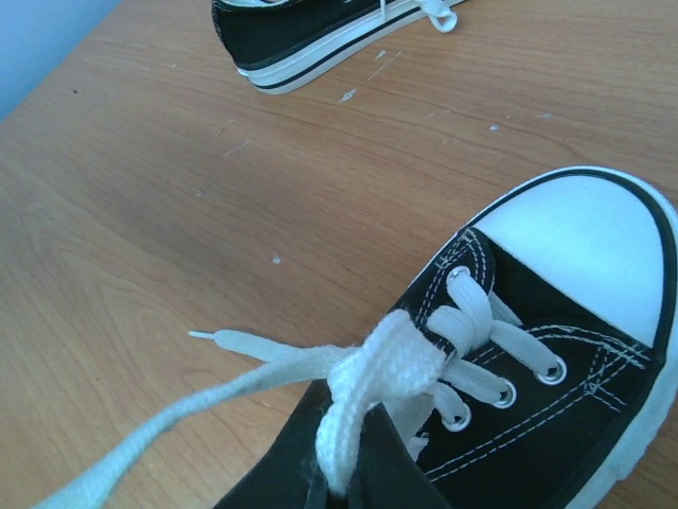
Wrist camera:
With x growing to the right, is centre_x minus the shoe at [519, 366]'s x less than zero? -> Yes
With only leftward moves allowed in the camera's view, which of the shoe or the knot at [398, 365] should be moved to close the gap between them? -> The shoe
